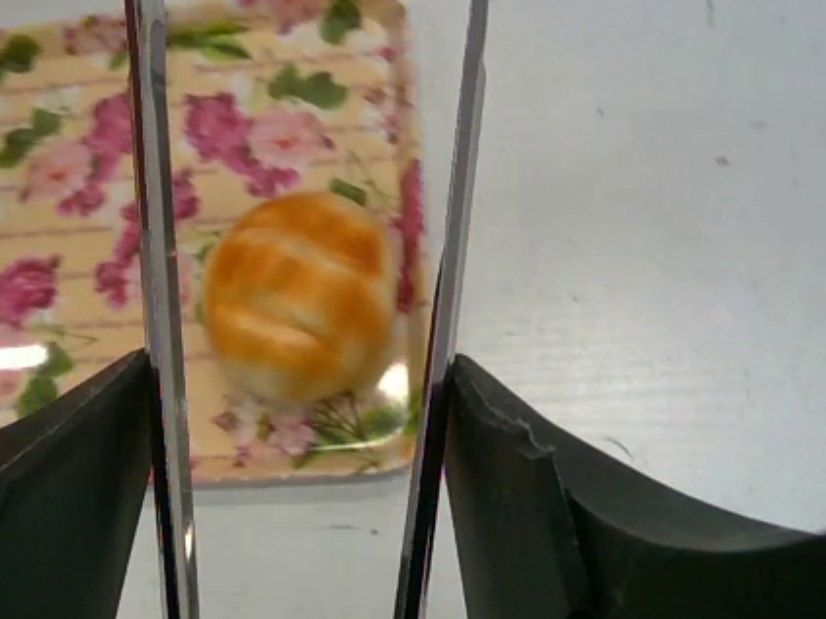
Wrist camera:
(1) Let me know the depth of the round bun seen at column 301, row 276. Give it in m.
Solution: 0.269
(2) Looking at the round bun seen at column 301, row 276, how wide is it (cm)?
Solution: 6.9
